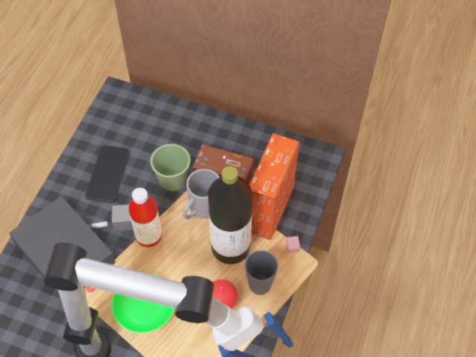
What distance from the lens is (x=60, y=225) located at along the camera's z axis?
161.2 centimetres

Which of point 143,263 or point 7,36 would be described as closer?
point 143,263

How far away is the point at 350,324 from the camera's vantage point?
93.13 inches

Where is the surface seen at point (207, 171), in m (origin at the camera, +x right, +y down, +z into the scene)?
(-0.069, -0.016, 1.639)

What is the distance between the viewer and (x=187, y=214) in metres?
1.622

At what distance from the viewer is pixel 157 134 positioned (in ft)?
5.919

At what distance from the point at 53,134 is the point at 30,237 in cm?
122.1

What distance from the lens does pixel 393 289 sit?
7.970 feet

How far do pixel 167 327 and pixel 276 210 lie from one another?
0.337 meters

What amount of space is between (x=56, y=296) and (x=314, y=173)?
2.143 ft

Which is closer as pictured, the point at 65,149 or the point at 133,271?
the point at 133,271

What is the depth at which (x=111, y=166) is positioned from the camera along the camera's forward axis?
1744 millimetres

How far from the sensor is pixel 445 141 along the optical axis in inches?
107.95

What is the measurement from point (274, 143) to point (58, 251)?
0.579 metres

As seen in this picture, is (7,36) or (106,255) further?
(7,36)

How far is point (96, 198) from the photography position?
5.571 ft

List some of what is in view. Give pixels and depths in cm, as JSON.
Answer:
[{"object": "phone", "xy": [108, 174], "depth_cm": 173.3}, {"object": "block", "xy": [293, 245], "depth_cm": 162.3}]

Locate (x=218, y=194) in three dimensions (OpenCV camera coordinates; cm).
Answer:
(-3.8, 3.1, 141.1)
